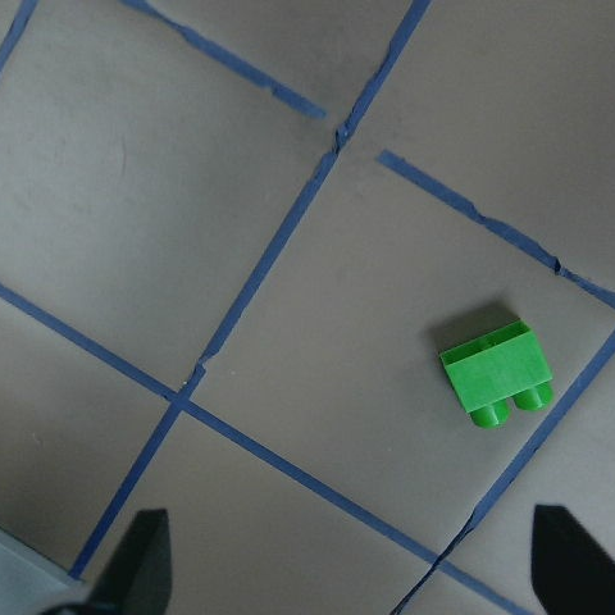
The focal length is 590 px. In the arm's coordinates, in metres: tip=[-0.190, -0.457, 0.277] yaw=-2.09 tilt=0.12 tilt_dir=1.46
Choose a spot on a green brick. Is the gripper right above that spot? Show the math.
Green brick: pixel (496, 373)
Going straight down, the gripper lands at: (362, 333)
Gap right in the picture ≈ 0.090 m
Gap up in the picture ≈ -0.020 m
Picture right, in the arm's axes = (cos(yaw), sin(yaw)) = (cos(-2.09), sin(-2.09)) = (-0.496, -0.868)
Picture up, in the arm's axes = (-sin(yaw), cos(yaw)) = (0.868, -0.496)
Move = gap right * picture right + gap up * picture up = 0.090 * (-0.496, -0.868) + (-0.020) * (0.868, -0.496) = (-0.062, -0.068) m
Goal = tip + move = (-0.190, -0.457) + (-0.062, -0.068) = (-0.252, -0.525) m
Distance to move = sqrt((-0.062)^2 + (-0.068)^2) = 0.092 m
Lined up (within 0.02 m)? 0.092 >= 0.02, so no
